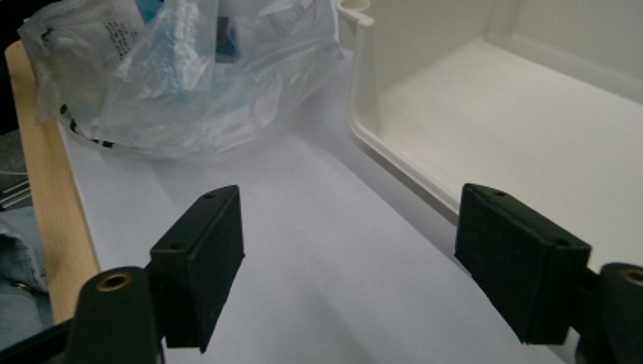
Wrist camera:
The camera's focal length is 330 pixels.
**Question:** In this image, which is closer: the spot at (153,41) or the spot at (103,59)?
A) the spot at (153,41)
B) the spot at (103,59)
**Answer:** A

**Question:** Tell me the distance from the viewpoint to the bag located at (188,78).
A) 8.2 cm
B) 4.4 cm
C) 2.3 cm
D) 15.5 cm
**Answer:** D

**Question:** Distance from the spot at (229,141) to the bag located at (188,78)?
A) 2.4 cm
B) 5.0 cm
C) 1.2 cm
**Answer:** B

**Question:** Is it the spot at (429,160) or the spot at (435,276) that's farther from the camera?
A) the spot at (429,160)
B) the spot at (435,276)
**Answer:** A

**Question:** Report the point-to-point distance between the spot at (429,160) and the spot at (222,170).
A) 14.1 cm
B) 8.1 cm
**Answer:** A

